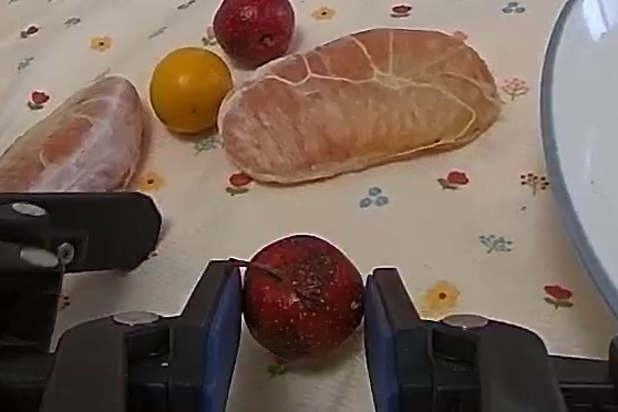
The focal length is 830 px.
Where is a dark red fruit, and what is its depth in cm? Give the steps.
Pixel: (299, 291)
Edges: (302, 235), (302, 358)
Size in pixels = 358 − 235 = 123 px
Real size ≈ 2.2 cm
Depth = focal length × real size ÷ size in pixels = 830 × 2.2 ÷ 123 = 14.8 cm
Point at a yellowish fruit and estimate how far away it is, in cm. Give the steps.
Pixel: (188, 86)
Edges: (169, 130), (206, 49)
Size in pixels = √((206 − 169)² + (130 − 49)²) = 89 px
Real size ≈ 2.5 cm
Depth = focal length × real size ÷ size in pixels = 830 × 2.5 ÷ 89 = 23.3 cm
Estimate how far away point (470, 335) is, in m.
0.099
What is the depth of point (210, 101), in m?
0.231
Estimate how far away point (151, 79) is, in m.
0.259
